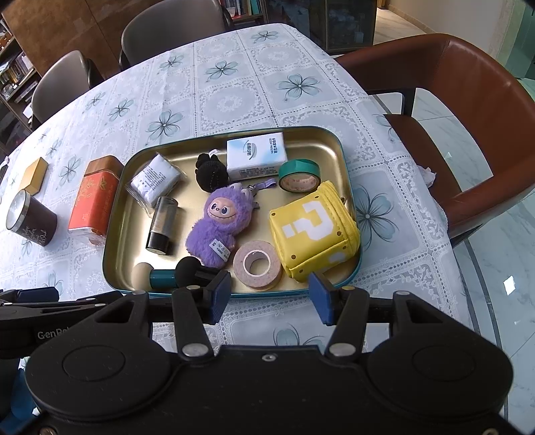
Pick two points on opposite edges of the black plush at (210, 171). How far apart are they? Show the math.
Real span ≈ 4.1 cm
Endpoints: (195, 176), (226, 167)
Span in the image = √((226 - 195)² + (176 - 167)²) = 32 px
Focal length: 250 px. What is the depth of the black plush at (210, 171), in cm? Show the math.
Distance from the camera = focal length × real span / span in the image = 250 × 4.1 / 32 = 32.0 cm
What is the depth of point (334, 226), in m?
0.203
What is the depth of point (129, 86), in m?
0.505
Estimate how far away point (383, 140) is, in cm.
32.5
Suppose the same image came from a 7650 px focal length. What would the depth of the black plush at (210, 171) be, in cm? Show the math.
Distance from the camera = focal length × real span / span in the image = 7650 × 4.1 / 32 = 980.2 cm
